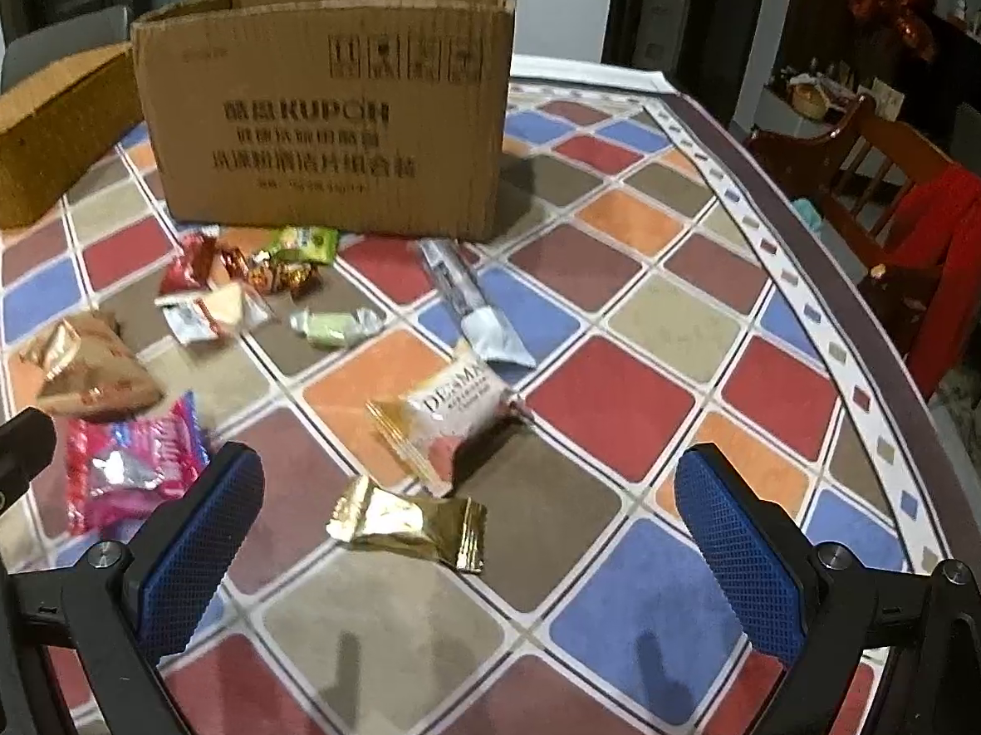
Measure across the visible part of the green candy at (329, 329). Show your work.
Physical span ≈ 4.8 cm
Edges: (294, 331), (383, 327)
Span in pixels = √((383 - 294)² + (331 - 327)²) = 89 px
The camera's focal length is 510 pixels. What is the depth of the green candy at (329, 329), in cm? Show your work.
Depth = focal length × physical span / span in pixels = 510 × 4.8 / 89 = 27.5 cm
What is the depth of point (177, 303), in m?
0.267
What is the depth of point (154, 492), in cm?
16.8
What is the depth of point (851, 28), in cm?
176.5
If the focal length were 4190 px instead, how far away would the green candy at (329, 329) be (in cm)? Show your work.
Depth = focal length × physical span / span in pixels = 4190 × 4.8 / 89 = 226.0 cm
